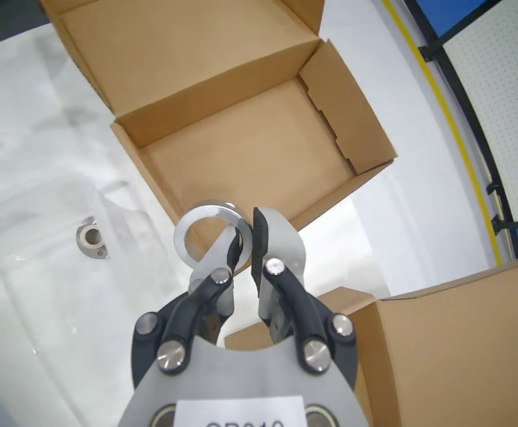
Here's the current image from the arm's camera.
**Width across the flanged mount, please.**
Looks like 31 mm.

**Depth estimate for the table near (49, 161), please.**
I'd say 240 mm.

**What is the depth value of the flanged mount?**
Estimated at 245 mm.

